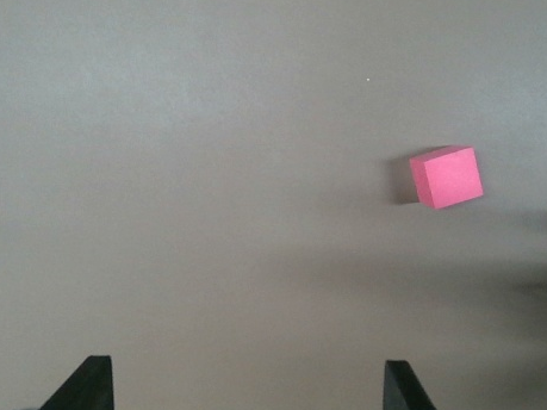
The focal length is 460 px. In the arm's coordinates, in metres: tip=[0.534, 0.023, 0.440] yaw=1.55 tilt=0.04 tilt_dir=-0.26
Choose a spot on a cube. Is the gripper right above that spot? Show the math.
Cube: at (445, 173)
Going straight down, the gripper lands at: (273, 216)
Gap right in the image ≈ 0.202 m
Gap up in the image ≈ 0.055 m
Image right, in the arm's axes = (cos(yaw), sin(yaw)) = (cos(1.55), sin(1.55)) = (0.021, 1.000)
Image up, in the arm's axes = (-sin(yaw), cos(yaw)) = (-1.000, 0.021)
Move = gap right · image right + gap up · image up = 0.202 · (0.021, 1.000) + 0.055 · (-1.000, 0.021) = (-0.051, 0.203) m
Target = tip + move = (0.534, 0.023) + (-0.051, 0.203) = (0.483, 0.226) m
Distance to move = √((-0.051)² + 0.203²) = 0.209 m
Lined up (within 0.02 m)? 0.209 ≥ 0.02, so no
